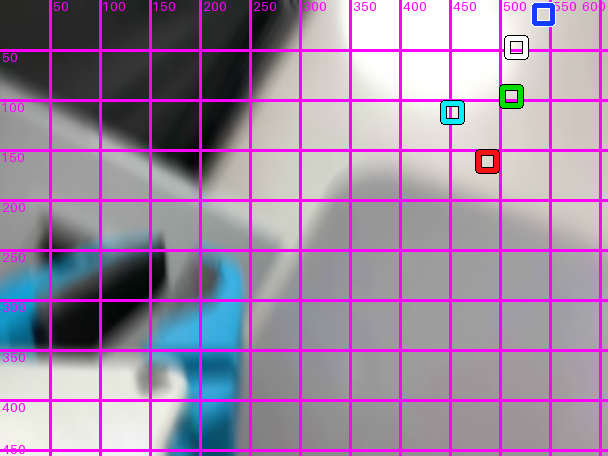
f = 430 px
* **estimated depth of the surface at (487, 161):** 691 mm
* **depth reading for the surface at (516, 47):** 732 mm
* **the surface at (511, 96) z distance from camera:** 711 mm
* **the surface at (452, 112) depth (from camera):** 725 mm
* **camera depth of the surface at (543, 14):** 735 mm
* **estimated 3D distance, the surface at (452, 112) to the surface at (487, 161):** 105 mm
